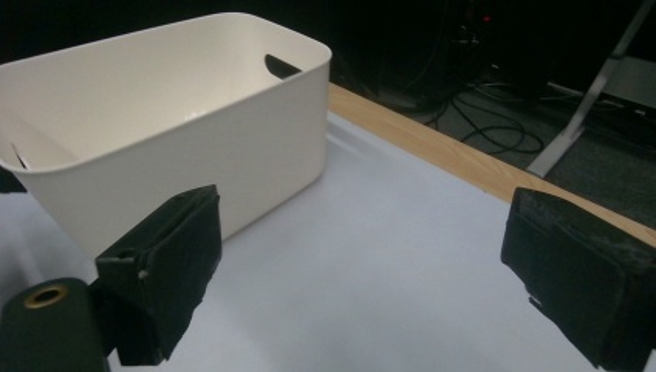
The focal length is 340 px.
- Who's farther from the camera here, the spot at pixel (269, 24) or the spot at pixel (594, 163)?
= spot at pixel (594, 163)
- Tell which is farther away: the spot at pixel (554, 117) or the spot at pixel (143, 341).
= spot at pixel (554, 117)
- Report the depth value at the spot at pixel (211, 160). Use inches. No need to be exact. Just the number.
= 10
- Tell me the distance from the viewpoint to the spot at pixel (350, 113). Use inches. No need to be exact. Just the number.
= 21
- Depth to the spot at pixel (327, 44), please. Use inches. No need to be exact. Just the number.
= 59
